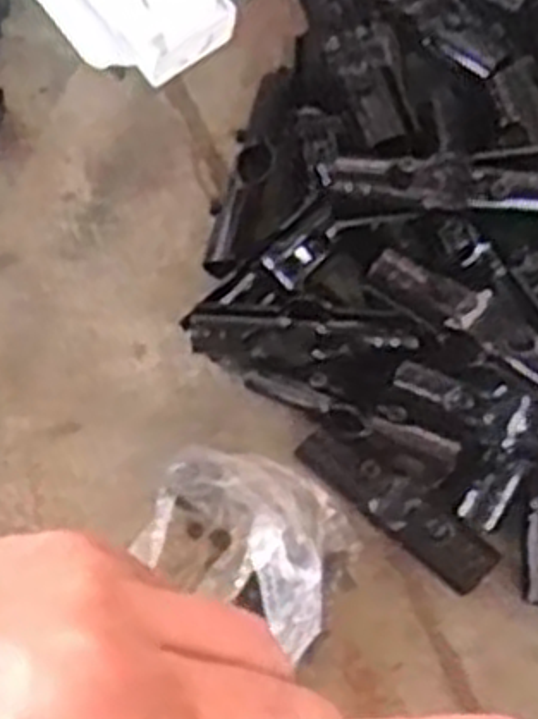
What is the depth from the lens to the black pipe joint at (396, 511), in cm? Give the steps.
Edge pixels: (309, 435), (484, 578)
Actual size across the view ≈ 13.1 cm
Apparent size = √((484 - 309)² + (578 - 435)²) = 226 px
Focal length ≈ 1190 px
Distance from the camera = focal length × actual size / apparent size = 1190 × 13.1 / 226 = 69.0 cm
